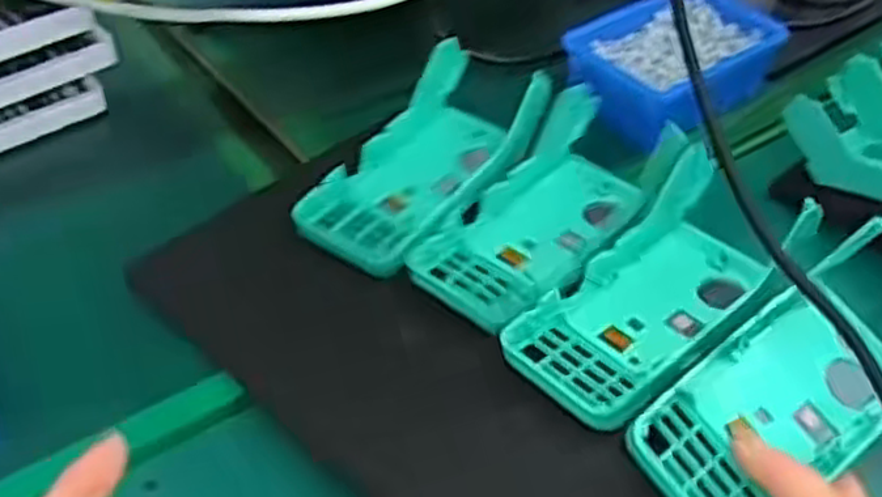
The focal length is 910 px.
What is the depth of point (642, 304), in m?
0.453
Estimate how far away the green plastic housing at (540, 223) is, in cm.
52.8
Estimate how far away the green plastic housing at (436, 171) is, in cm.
56.0
